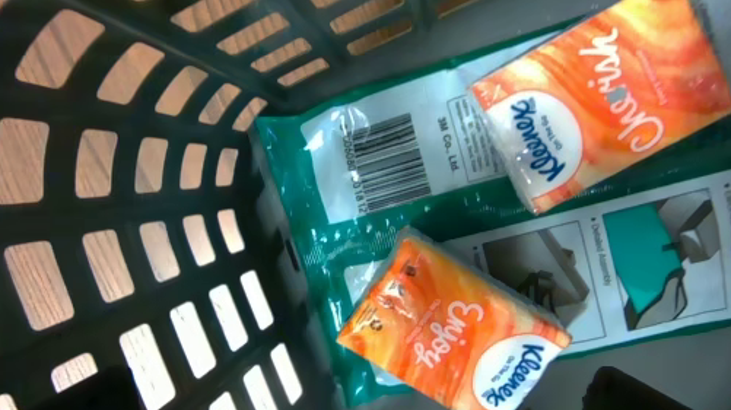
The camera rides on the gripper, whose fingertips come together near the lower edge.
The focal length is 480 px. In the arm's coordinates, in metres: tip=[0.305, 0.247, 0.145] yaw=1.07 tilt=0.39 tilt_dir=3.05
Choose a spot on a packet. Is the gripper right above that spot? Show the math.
Packet: pixel (442, 326)
Spot straight below the gripper: (391, 292)
Offset right in the picture ≈ 0.019 m
Offset up in the picture ≈ -0.012 m
Picture right, in the arm's axes = (cos(yaw), sin(yaw)) = (cos(1.07), sin(1.07)) = (0.480, 0.877)
Picture up, in the arm's axes = (-sin(yaw), cos(yaw)) = (-0.877, 0.480)
Move = offset right × picture right + offset up × picture up = 0.019 × (0.480, 0.877) + (-0.012) × (-0.877, 0.480) = (0.020, 0.011) m
New position = tip + move = (0.305, 0.247) + (0.020, 0.011) = (0.325, 0.258) m
Distance to move = √(0.020² + 0.011²) = 0.023 m
Lined up (within 0.02 m)? 0.023 ≥ 0.02, so no
